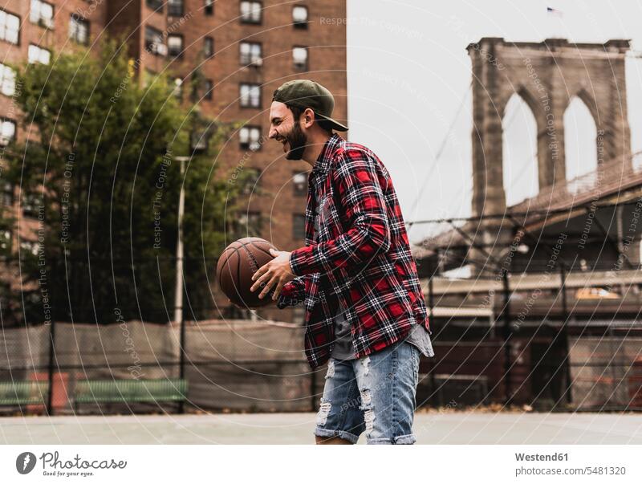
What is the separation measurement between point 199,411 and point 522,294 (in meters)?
15.0

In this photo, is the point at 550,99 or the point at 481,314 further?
the point at 550,99

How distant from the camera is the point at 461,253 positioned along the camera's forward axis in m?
23.3

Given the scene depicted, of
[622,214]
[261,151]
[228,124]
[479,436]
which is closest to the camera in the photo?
[479,436]

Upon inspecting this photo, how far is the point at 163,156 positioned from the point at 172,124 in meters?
2.27

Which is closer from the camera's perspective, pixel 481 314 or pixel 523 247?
pixel 481 314

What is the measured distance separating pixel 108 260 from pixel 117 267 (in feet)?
5.37

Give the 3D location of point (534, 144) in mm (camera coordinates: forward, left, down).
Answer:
(38469, -10017, -4586)

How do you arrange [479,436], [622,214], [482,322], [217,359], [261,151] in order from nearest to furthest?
[479,436], [217,359], [482,322], [622,214], [261,151]

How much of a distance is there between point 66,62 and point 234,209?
8.30m

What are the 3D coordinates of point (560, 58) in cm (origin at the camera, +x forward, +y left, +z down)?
(3161, -922, -707)

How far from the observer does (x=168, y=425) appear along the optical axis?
40.5 ft

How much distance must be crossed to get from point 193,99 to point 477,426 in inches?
953

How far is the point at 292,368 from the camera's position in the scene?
15.2m

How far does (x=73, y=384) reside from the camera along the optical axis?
48.2ft

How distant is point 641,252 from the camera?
20.6 m

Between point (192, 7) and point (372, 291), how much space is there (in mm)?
44637

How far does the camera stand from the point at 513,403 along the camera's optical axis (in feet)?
50.1

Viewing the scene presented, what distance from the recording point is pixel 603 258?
37438mm

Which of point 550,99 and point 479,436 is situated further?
point 550,99

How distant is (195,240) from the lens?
25141 mm

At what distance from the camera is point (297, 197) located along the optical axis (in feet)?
174

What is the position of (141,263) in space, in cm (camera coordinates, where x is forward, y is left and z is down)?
(2050, 448, 54)
